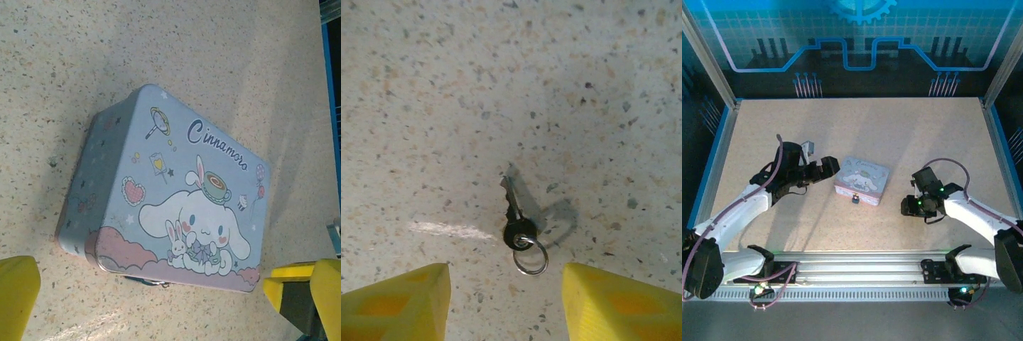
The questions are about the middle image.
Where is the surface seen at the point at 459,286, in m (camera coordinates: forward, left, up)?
(0.126, 0.024, -0.053)

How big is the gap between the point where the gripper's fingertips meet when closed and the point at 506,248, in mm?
23

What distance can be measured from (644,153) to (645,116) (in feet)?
0.040

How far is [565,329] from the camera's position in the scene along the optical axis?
0.386ft

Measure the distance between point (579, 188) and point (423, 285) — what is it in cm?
6.2

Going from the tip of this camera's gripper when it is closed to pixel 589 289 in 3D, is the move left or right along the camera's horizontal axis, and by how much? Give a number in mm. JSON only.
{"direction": "right", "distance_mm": 22}

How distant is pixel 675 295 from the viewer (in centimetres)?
6.9

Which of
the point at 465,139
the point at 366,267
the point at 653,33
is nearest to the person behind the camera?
the point at 653,33

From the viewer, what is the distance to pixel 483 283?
0.122 m

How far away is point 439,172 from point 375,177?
0.033m

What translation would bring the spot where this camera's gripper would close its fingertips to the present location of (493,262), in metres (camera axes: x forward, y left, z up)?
(0.026, 0.005, -0.004)

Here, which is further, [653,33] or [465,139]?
[465,139]

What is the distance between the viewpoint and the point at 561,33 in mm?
94

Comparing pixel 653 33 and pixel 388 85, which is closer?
pixel 653 33

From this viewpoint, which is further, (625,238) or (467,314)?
(467,314)

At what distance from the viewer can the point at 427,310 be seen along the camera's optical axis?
0.227 ft

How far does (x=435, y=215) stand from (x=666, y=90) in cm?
9.9

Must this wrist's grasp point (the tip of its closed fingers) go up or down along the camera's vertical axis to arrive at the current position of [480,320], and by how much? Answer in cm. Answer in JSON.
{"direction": "down", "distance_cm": 3.4}

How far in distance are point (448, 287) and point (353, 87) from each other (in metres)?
0.092

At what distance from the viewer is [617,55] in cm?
9.1

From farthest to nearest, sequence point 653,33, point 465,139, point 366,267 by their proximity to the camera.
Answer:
point 366,267 → point 465,139 → point 653,33

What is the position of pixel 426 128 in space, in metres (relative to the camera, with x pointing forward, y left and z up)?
(0.113, 0.035, 0.017)

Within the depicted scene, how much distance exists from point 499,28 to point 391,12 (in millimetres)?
44

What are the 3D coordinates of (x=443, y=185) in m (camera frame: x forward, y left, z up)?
(0.116, 0.029, -0.006)

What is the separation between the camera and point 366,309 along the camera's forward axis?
6.6 centimetres

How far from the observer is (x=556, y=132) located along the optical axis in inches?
3.98

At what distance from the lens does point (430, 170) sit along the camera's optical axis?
0.117 m
